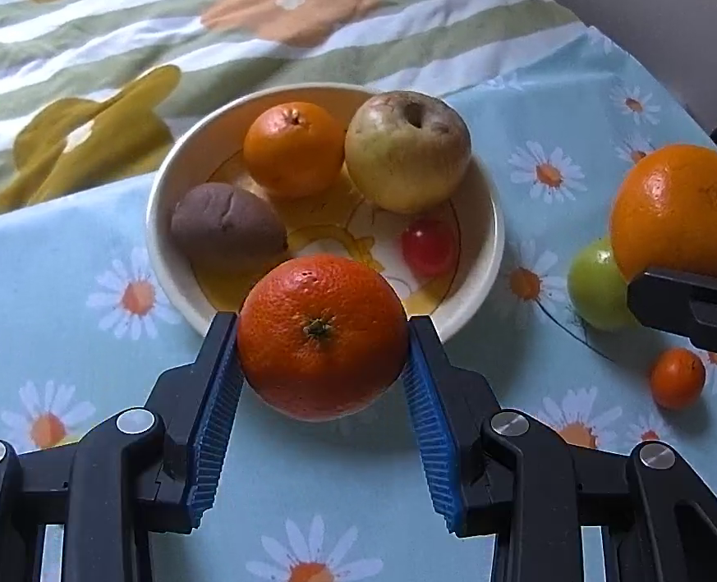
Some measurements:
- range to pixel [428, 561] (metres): 0.220
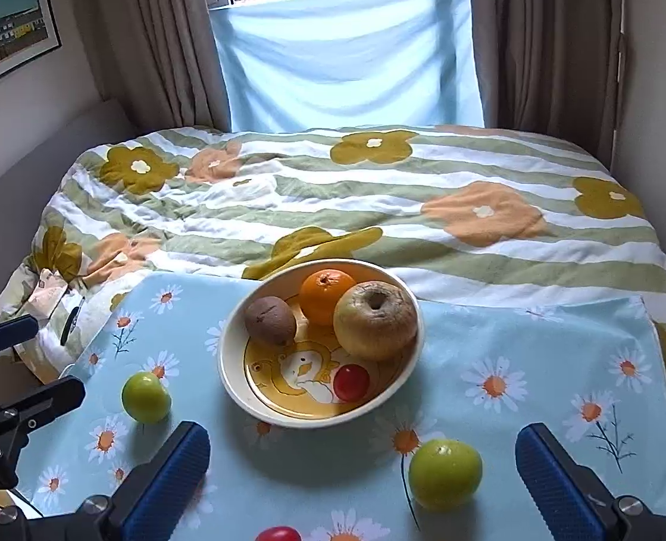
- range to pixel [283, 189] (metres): 1.008
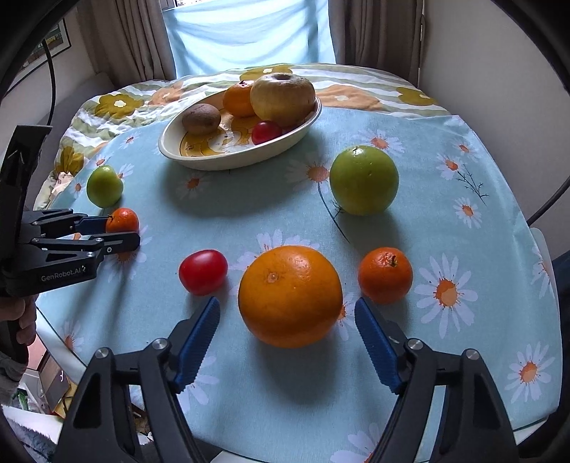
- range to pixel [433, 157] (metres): 0.205
